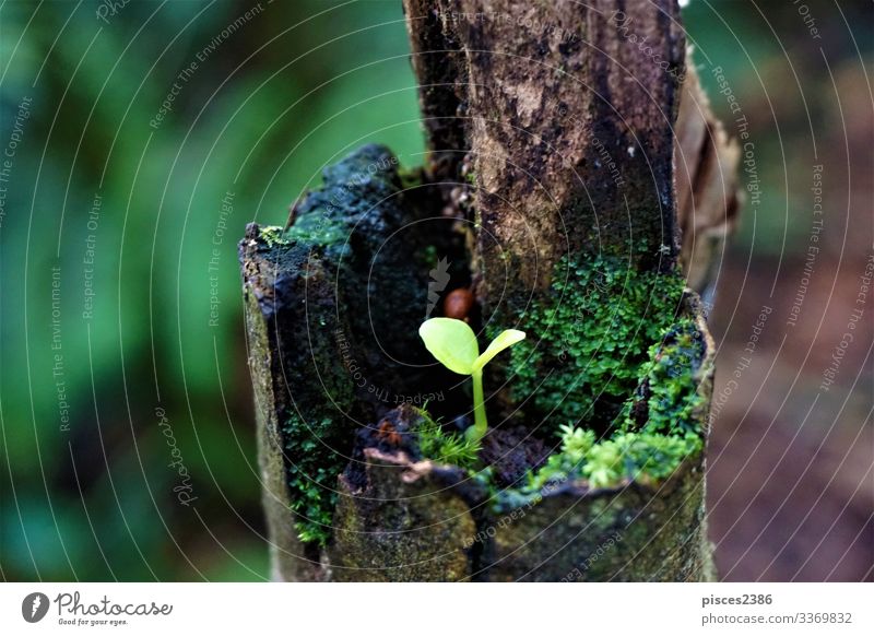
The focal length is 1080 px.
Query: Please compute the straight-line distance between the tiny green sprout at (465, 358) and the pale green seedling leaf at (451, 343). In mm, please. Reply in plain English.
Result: The distance is about 4 millimetres.
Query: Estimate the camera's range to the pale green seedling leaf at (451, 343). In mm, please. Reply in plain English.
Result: Depth: 194 millimetres.
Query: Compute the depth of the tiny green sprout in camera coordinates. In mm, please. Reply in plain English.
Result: Around 195 millimetres.
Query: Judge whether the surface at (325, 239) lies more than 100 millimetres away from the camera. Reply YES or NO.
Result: YES
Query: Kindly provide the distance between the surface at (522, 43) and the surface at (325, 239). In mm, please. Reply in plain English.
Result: I'd say 53 millimetres.
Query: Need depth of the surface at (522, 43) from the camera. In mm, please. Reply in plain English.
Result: 197 millimetres or so.
